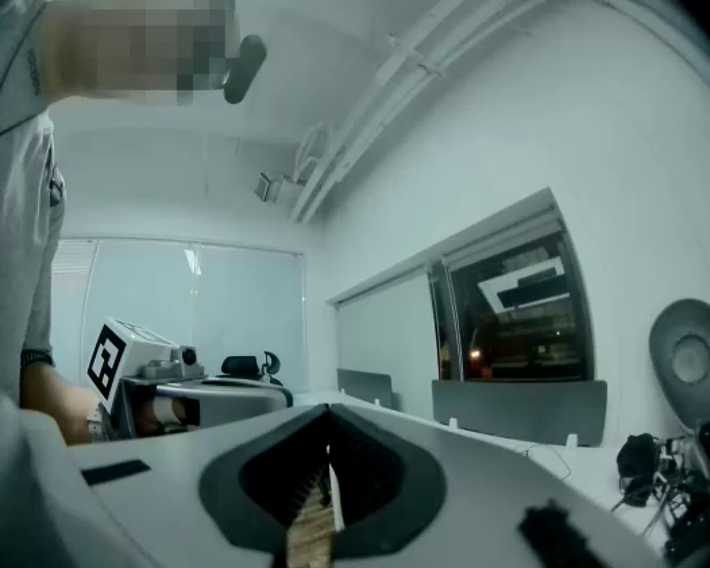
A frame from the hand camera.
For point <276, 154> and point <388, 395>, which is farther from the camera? Point <276, 154>
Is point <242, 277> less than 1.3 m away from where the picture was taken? No
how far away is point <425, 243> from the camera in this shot 1.3 m
